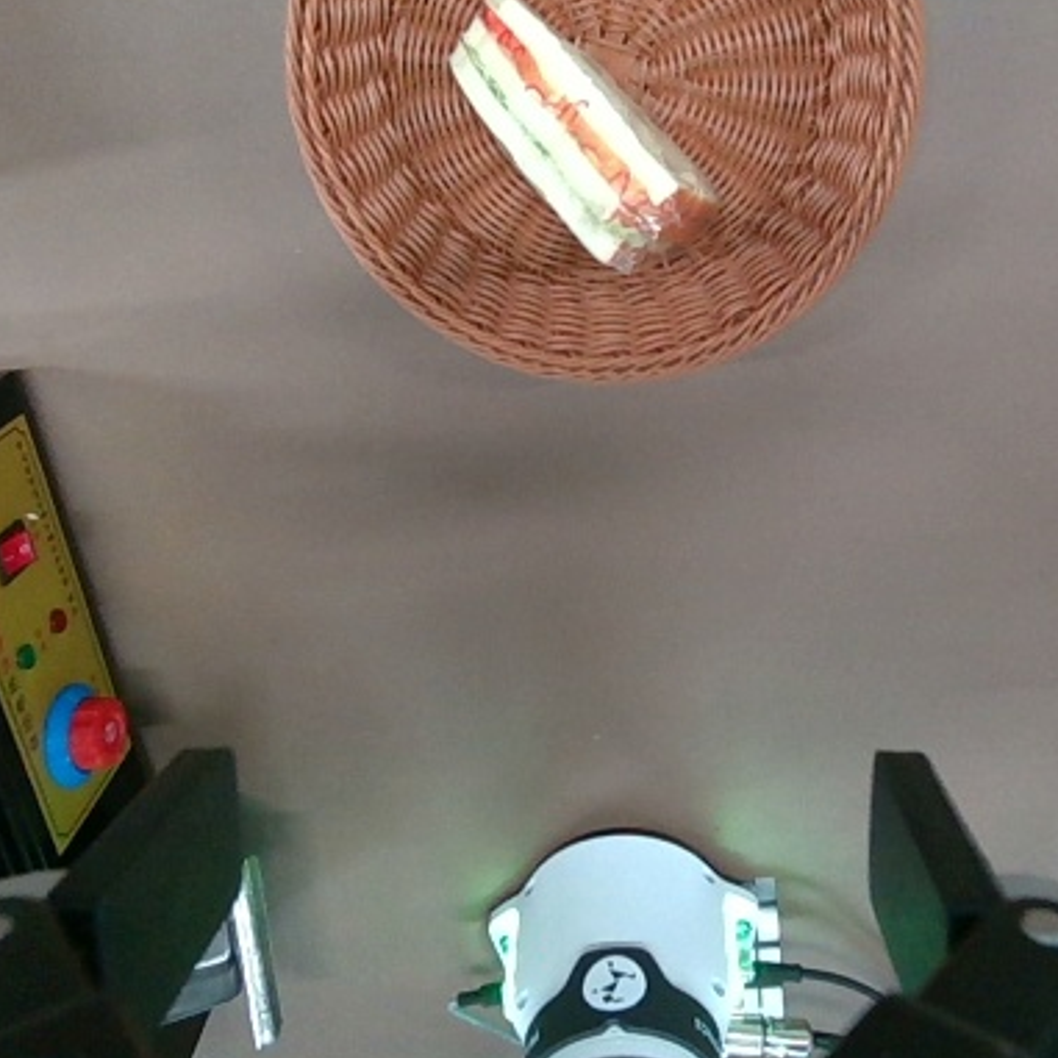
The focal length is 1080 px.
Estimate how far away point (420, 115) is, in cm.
54.1
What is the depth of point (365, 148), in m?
0.528
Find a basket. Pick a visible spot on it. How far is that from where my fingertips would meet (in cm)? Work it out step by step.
Where the fingertips would meet: pixel (563, 767), depth ≈ 16.3 cm
Basket: pixel (417, 215), depth ≈ 54.9 cm
Ahead = object depth - fingertip depth = 54.9 - 16.3 = 38.6 cm
Right of the fingertips ≈ -10.3 cm
Down from the fingertips ≈ -15.8 cm
Total distance = √(ahead² + right² + down²) = √(38.6² + (-10.3)² + (-15.8)²) = 43.0 cm
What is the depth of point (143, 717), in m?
0.696
